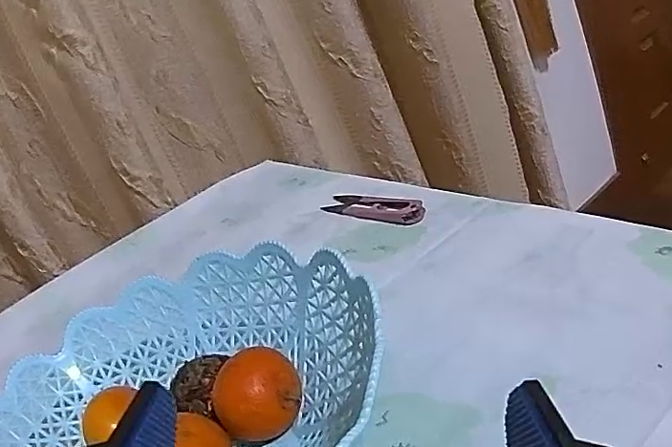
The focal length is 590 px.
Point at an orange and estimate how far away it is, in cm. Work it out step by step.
Location: (254, 398)
Edge pixels: (256, 347), (256, 441)
Span in pixels = 441 - 347 = 94 px
Physical span: about 3.9 cm
Depth = focal length * physical span / span in pixels = 590 * 3.9 / 94 = 24.5 cm
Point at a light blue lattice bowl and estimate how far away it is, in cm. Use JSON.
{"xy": [318, 311], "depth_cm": 25.5}
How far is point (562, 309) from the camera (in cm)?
24.2
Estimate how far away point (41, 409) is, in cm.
26.9
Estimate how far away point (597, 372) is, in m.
0.203
